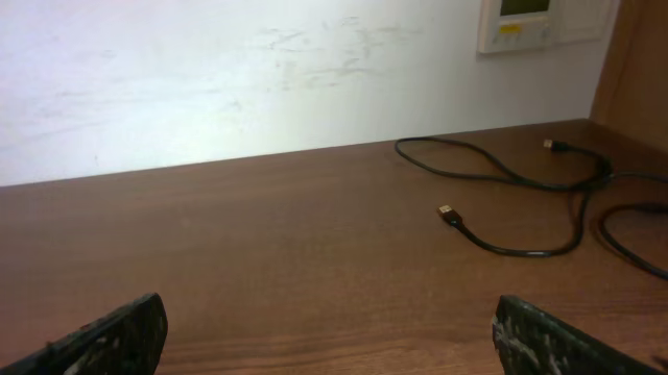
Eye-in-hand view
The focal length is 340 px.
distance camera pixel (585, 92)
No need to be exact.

25 in

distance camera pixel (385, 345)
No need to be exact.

11 in

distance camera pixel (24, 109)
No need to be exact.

21 in

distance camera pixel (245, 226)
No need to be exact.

17 in

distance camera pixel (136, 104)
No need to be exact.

22 in

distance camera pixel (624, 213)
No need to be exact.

15 in

